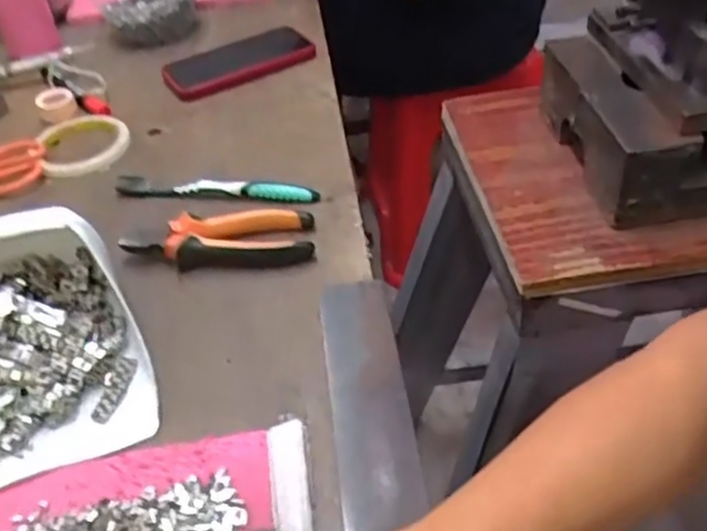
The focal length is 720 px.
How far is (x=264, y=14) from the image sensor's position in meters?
0.96

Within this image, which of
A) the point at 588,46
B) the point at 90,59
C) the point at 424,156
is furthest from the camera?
the point at 424,156

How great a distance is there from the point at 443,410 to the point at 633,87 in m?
0.78

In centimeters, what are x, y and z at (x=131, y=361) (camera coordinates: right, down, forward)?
(-15.1, 6.5, 48.9)

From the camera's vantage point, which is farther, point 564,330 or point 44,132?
point 44,132

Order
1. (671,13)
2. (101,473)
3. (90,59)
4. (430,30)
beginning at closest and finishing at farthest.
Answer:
(101,473)
(671,13)
(90,59)
(430,30)

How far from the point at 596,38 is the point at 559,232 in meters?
0.21

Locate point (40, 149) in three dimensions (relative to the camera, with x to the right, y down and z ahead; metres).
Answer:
(-0.306, -0.113, 0.703)

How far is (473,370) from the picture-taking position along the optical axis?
116.4 centimetres

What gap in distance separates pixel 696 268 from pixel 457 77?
3.162ft

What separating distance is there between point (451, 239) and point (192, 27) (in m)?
0.42

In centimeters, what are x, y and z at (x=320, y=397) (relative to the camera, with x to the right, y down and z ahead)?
(-2.1, 8.6, 46.7)

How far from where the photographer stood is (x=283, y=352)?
501 mm

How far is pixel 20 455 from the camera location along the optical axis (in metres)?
0.44

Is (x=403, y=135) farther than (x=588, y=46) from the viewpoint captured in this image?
Yes

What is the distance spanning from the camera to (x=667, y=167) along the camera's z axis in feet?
1.91

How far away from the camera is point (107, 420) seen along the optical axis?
466mm

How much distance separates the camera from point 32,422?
45.4cm

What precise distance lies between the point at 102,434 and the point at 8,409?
0.06 meters

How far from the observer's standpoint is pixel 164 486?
1.378 ft

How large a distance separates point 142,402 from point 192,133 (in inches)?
13.26

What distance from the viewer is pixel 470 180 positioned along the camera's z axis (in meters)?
0.72

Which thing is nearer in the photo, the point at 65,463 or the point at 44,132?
the point at 65,463
